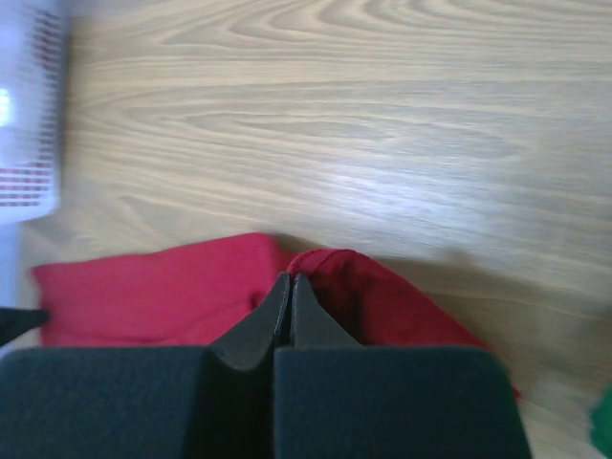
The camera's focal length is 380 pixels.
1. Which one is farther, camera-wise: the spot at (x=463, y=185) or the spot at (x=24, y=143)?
The spot at (x=24, y=143)
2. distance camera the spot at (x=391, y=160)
8.6 in
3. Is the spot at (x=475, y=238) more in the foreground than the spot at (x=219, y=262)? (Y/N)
Y
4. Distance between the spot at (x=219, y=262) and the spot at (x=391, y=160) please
6.5 in
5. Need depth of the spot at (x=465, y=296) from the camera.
7.6 in
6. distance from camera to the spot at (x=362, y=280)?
6.7 in
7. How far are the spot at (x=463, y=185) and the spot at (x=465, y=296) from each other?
2.3 in
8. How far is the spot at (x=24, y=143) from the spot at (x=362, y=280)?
20.1 in
